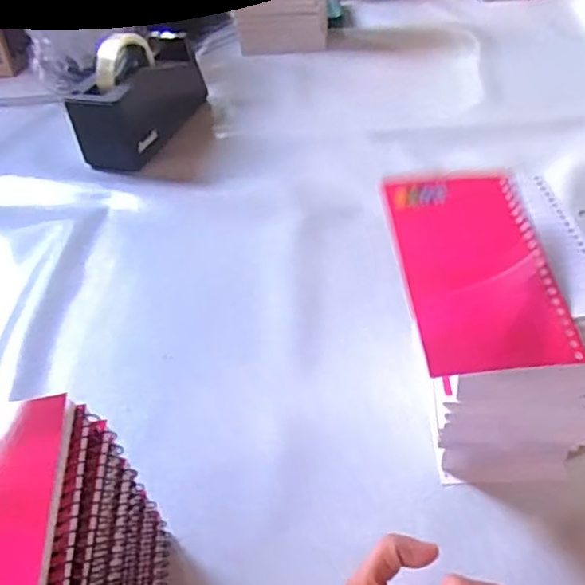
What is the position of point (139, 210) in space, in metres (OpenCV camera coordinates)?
(-0.164, -0.088, 0.661)

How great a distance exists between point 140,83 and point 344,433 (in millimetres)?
495

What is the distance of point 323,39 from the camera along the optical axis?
35.90 inches

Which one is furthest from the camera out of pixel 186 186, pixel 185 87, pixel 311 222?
pixel 185 87

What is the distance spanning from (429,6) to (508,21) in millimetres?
135

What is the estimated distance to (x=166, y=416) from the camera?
0.463 m

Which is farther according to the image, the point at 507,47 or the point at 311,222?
the point at 507,47

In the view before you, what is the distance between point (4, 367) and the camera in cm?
52.2

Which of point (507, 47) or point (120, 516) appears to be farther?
point (507, 47)

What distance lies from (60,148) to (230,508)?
0.570 meters

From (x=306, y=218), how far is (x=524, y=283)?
328mm

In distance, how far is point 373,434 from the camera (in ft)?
1.428

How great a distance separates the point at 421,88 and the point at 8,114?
57.7 cm

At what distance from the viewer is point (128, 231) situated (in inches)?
25.04

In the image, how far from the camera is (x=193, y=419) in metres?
0.458

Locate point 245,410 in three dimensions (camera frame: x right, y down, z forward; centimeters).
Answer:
(-3.5, 8.8, 46.1)

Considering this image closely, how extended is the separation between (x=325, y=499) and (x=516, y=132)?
1.548 ft

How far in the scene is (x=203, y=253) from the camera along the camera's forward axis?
60.5 cm

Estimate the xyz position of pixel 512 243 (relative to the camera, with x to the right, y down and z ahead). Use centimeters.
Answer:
(12.2, -2.7, 34.3)

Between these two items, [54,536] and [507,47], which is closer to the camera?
[54,536]

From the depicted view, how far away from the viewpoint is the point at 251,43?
918 millimetres

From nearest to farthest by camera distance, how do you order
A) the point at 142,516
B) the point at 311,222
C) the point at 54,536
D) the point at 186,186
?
the point at 54,536, the point at 142,516, the point at 311,222, the point at 186,186

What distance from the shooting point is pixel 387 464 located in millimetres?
416
